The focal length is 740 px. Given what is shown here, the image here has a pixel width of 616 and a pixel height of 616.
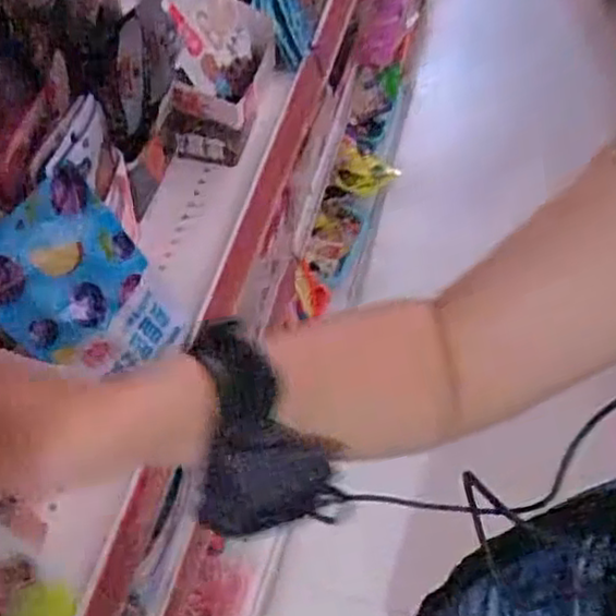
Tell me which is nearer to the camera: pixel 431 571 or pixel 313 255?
pixel 431 571

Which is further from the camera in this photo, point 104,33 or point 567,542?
point 104,33

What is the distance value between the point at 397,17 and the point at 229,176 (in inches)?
23.96

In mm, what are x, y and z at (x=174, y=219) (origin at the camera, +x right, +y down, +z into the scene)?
(-117, -76, 643)

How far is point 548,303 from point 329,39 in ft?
1.654

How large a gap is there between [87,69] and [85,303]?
0.169 m

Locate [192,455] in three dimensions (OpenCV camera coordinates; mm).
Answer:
(-51, 65, 319)

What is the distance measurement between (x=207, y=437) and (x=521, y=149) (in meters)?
1.943

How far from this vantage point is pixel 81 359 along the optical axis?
19.78 inches

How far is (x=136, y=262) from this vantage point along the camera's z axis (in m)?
0.535

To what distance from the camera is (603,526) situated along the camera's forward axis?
17.40 inches

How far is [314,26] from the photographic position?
756 millimetres

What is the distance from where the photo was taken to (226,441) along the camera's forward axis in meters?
0.327

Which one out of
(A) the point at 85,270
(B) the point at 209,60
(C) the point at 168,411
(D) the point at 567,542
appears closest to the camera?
(C) the point at 168,411

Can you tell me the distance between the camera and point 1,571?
289mm

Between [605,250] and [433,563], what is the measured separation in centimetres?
78.1

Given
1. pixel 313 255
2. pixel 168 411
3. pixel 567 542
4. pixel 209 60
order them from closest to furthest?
pixel 168 411
pixel 567 542
pixel 209 60
pixel 313 255

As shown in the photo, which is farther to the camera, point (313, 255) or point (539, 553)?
point (313, 255)

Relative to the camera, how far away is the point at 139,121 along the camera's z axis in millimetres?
519

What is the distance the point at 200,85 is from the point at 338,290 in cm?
80.7

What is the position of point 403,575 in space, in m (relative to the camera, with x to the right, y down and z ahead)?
(0.131, 0.373, 1.044)

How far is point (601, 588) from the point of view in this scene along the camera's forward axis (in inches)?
16.87

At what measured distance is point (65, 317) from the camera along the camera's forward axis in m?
0.489
